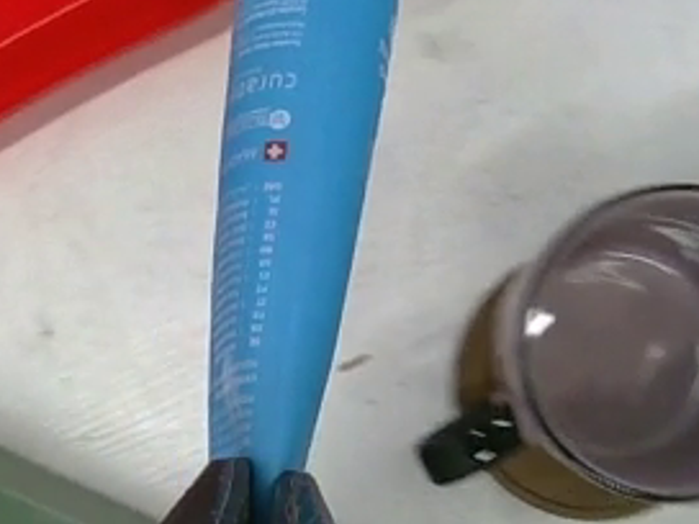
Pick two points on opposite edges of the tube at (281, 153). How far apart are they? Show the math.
True size: about 2.4 cm
Opposite edges: (222, 146), (367, 165)
Size in pixels = sqrt((367 - 222)^2 + (165 - 146)^2) = 146 px
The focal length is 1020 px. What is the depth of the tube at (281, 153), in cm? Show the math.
Depth = focal length * true size / size in pixels = 1020 * 2.4 / 146 = 16.8 cm
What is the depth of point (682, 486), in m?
0.283
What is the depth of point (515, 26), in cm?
39.5
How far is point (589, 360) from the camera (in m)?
0.363
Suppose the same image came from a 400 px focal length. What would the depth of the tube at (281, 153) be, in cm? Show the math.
Depth = focal length * true size / size in pixels = 400 * 2.4 / 146 = 6.6 cm
